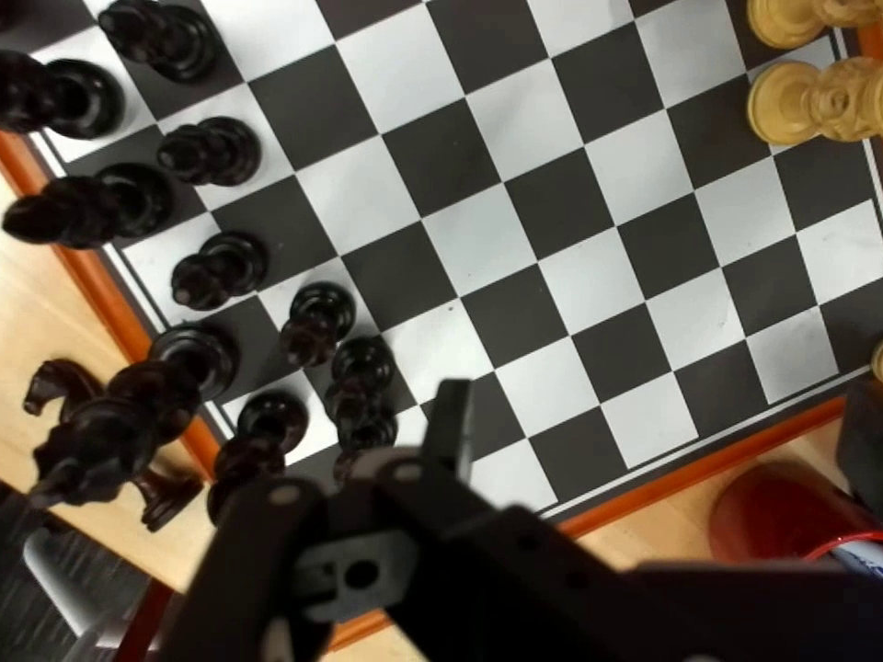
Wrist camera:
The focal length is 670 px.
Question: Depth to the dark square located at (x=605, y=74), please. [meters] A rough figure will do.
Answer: About 0.29 m

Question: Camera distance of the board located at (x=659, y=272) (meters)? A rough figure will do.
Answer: About 0.32 m

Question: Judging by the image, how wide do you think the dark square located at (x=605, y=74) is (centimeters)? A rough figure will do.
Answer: About 4 cm

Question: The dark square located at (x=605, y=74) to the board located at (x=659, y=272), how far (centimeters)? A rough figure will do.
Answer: About 9 cm

